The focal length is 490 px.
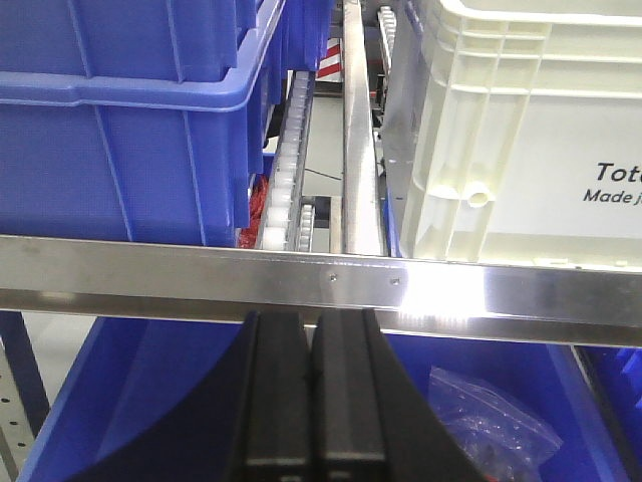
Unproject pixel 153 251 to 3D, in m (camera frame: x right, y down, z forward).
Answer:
(-0.121, 0.024, 0.391)

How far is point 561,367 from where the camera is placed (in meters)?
0.77

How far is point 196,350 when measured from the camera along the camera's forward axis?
94.8cm

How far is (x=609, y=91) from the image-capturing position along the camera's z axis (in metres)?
0.35

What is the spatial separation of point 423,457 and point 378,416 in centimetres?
1.2

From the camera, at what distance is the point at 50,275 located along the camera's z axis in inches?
15.69

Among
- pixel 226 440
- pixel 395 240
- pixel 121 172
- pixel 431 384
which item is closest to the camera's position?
pixel 226 440

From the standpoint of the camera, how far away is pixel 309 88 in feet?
2.74

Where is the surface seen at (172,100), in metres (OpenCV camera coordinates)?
(-0.094, -0.082, 0.343)

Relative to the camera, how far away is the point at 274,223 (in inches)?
18.77

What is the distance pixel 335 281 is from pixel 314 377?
1.025ft

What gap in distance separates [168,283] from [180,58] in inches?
6.77

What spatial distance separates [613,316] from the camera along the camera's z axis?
406mm

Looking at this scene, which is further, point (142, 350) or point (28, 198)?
point (142, 350)

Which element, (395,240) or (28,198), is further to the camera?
(395,240)

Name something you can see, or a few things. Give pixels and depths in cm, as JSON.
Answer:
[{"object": "box", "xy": [522, 132], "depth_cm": 37.1}]

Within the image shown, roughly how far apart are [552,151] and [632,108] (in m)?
0.06

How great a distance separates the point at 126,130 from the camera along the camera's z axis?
0.36 m
